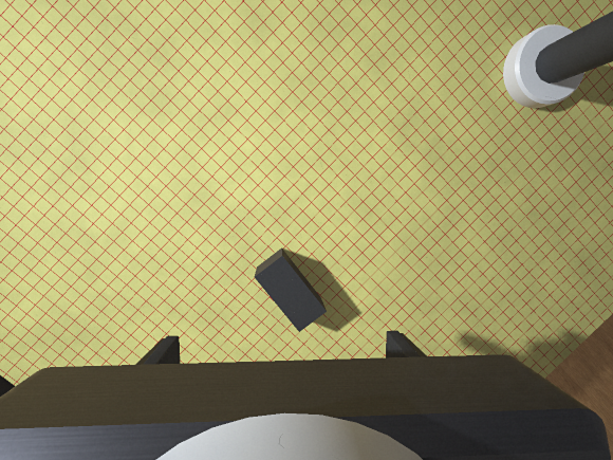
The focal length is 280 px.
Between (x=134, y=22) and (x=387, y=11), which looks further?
(x=387, y=11)

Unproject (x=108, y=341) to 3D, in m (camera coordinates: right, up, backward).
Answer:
(-0.251, -0.141, -0.347)

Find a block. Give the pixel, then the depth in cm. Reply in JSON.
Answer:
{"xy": [290, 290], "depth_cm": 31.8}

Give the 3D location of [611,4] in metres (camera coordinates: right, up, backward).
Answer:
(0.379, 0.280, -0.353)

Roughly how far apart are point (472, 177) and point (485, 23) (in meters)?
0.18

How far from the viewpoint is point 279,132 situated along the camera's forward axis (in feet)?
1.09

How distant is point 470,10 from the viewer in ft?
1.10

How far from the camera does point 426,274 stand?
0.38 metres

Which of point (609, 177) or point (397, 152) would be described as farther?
point (609, 177)

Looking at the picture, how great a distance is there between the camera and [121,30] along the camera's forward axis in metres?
0.30

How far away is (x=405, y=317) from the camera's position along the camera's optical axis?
38.5 centimetres

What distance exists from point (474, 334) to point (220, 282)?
13.85 inches

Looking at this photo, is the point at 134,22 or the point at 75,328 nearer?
the point at 134,22

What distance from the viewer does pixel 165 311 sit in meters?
0.35

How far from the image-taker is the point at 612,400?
1358 millimetres

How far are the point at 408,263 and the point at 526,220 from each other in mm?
169

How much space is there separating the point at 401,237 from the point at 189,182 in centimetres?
27.5

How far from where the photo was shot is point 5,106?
297 millimetres
